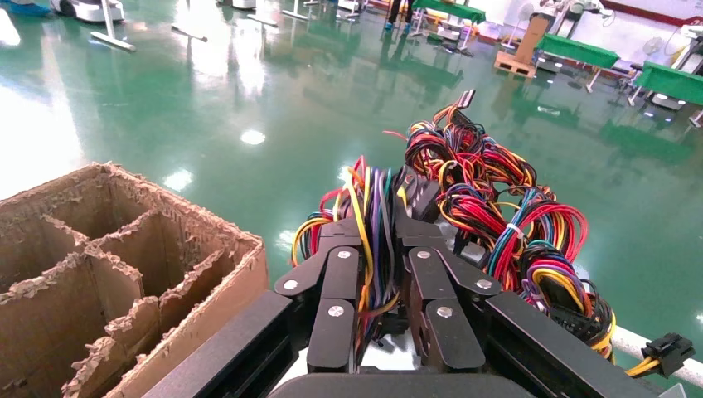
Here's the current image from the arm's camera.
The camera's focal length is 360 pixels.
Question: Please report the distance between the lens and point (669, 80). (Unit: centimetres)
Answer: 529.1 centimetres

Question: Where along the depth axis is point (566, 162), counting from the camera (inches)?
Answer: 132.2 inches

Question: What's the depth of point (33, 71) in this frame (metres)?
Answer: 2.669 metres

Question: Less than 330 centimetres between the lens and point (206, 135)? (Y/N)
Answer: Y

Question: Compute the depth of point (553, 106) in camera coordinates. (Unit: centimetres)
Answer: 463.1 centimetres

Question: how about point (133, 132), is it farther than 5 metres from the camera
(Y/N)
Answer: N

